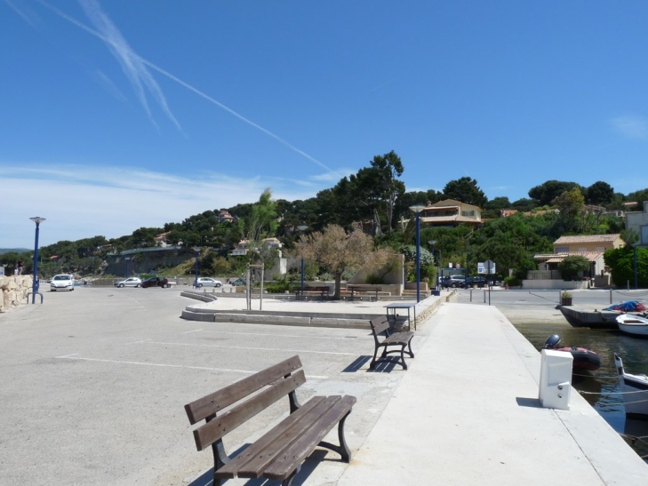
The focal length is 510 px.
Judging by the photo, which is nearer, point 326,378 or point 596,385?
point 326,378

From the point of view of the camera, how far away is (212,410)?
3.89m

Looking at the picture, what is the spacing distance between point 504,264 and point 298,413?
56.1 meters

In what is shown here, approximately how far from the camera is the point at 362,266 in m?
26.1

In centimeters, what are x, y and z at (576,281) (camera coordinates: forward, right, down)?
(5014, 2483, 376)

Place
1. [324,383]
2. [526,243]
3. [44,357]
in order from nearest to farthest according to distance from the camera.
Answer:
[324,383] → [44,357] → [526,243]

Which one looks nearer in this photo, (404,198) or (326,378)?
(326,378)

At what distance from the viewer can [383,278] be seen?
3039cm

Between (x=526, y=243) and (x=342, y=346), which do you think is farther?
(x=526, y=243)

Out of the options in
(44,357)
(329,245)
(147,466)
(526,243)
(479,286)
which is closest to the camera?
(147,466)

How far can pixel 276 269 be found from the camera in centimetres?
4412

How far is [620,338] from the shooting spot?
18.8 meters

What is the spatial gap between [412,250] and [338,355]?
972 inches

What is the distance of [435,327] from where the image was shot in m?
15.1

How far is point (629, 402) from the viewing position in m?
8.89

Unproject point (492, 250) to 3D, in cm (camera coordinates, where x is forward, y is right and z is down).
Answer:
(5761, 1909, 81)

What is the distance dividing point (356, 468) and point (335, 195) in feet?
211

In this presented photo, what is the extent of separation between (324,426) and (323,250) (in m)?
21.6

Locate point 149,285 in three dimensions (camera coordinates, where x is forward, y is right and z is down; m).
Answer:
(56.33, -19.25, 4.72)

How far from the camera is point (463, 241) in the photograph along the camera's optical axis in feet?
242

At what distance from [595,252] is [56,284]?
2182 inches

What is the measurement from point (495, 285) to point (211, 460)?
2091 inches

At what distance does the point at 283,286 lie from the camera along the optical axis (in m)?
32.7
